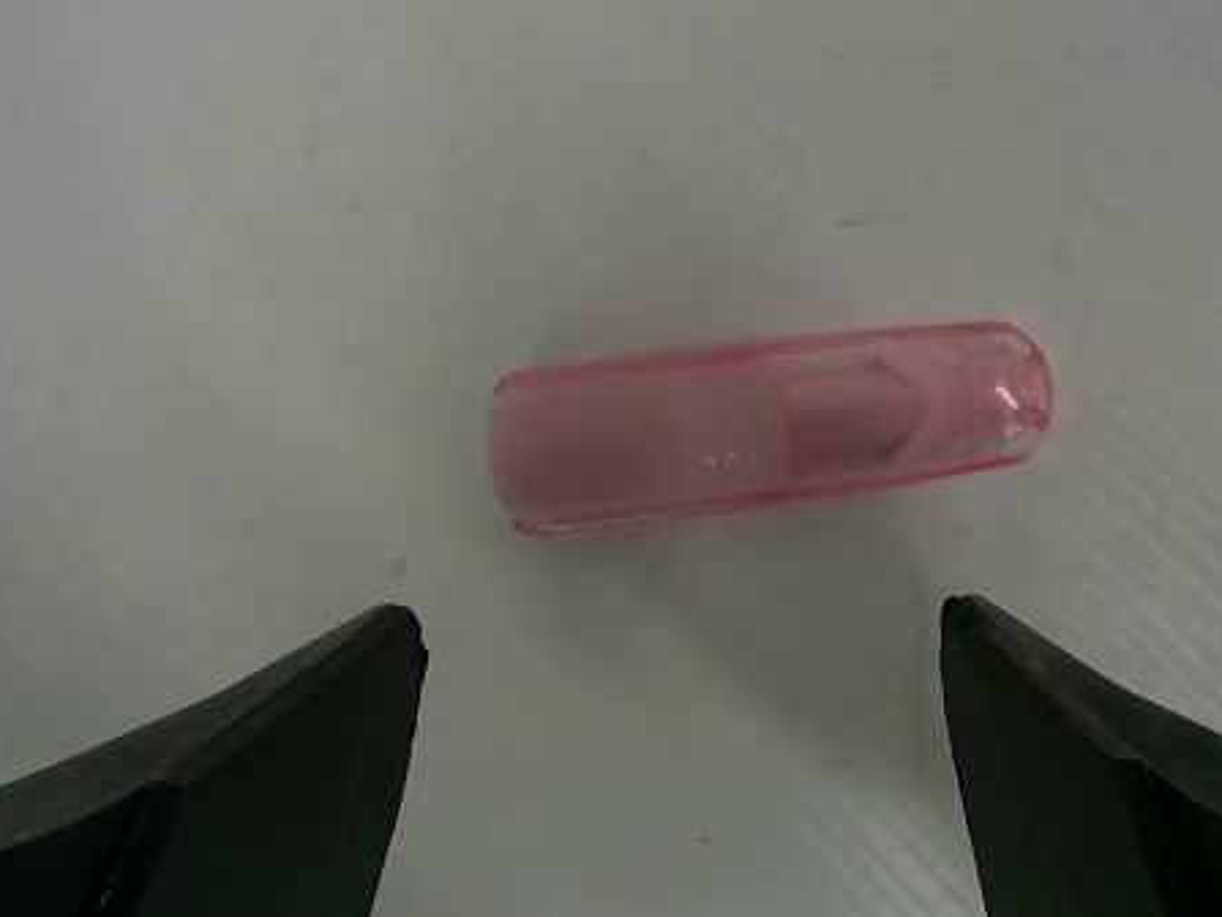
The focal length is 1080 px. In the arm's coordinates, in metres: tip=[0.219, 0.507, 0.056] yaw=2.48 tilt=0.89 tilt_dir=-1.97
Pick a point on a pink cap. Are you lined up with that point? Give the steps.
Pink cap: at (740, 427)
Where the gripper would land if lowered straight down: (729, 600)
Error right in the picture ≈ 0.006 m
Error up in the picture ≈ 0.027 m
Picture right, in the arm's axes = (cos(yaw), sin(yaw)) = (cos(2.48), sin(2.48)) = (-0.789, 0.614)
Picture up, in the arm's axes = (-sin(yaw), cos(yaw)) = (-0.614, -0.789)
Move = error right * picture right + error up * picture up = 0.006 * (-0.789, 0.614) + 0.027 * (-0.614, -0.789) = (-0.021, -0.018) m
Target = tip + move = (0.219, 0.507) + (-0.021, -0.018) = (0.198, 0.489) m
Length of the move = sqrt((-0.021)^2 + (-0.018)^2) = 0.028 m
Lined up (within 0.02 m)? 0.028 >= 0.02, so no
